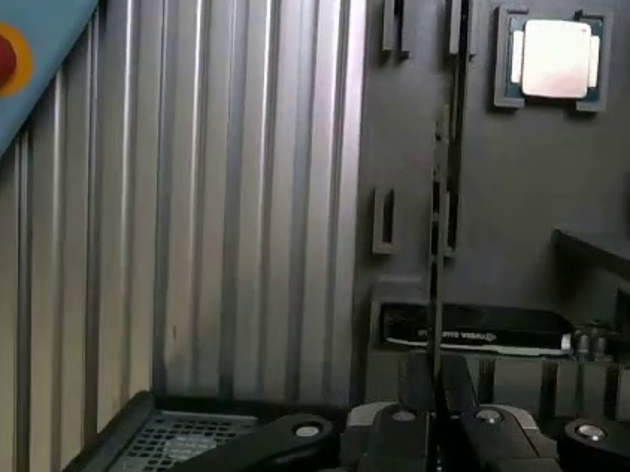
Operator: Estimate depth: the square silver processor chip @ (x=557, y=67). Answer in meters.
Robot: Looks like 0.326 meters.
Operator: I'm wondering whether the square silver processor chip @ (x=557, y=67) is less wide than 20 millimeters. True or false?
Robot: false
